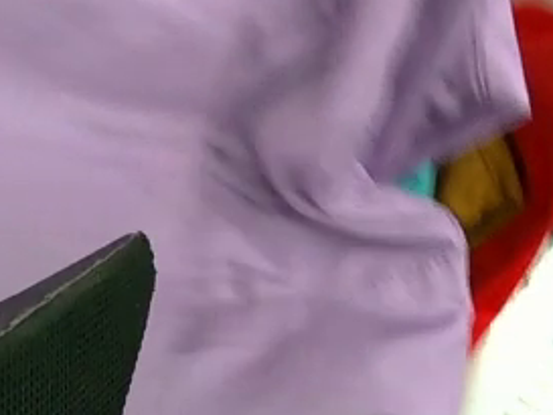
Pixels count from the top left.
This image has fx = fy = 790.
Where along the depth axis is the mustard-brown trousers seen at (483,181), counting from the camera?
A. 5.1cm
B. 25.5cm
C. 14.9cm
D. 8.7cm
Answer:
B
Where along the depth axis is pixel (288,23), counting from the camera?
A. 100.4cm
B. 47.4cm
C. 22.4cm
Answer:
C
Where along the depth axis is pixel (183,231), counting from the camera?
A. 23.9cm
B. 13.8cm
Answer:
A
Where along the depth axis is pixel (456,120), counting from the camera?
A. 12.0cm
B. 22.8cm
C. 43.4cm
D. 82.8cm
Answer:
B
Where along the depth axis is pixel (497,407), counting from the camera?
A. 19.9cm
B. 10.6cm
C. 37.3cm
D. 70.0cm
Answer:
C
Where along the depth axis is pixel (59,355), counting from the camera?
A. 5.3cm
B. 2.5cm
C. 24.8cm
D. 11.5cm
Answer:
D
